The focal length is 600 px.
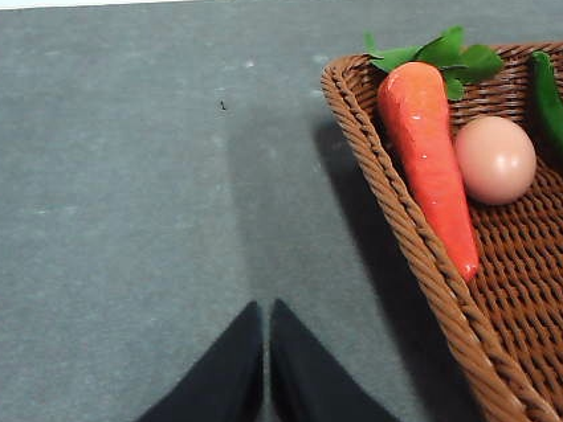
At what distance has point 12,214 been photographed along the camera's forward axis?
1.180ft

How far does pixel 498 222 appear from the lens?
0.328 m

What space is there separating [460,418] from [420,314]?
0.057 m

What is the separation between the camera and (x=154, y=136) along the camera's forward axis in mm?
436

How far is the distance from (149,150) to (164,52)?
0.188 m

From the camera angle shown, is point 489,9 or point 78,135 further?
point 489,9

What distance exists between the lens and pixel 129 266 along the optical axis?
1.056 feet

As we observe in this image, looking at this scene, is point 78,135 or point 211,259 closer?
point 211,259

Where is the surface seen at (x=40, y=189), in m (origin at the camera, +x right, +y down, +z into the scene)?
(-0.154, -0.014, 0.381)

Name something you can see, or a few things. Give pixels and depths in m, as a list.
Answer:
- carrot (429,152): 0.318 m
- pale egg (494,160): 0.319 m

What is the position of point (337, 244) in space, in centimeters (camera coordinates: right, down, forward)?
(3.1, 1.8, 33.6)

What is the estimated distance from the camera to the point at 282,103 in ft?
1.563

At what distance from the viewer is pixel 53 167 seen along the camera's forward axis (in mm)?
403

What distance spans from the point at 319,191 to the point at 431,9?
0.379 metres

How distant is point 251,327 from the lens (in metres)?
0.112

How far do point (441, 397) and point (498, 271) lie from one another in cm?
7.5

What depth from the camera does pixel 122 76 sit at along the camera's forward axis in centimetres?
52.4
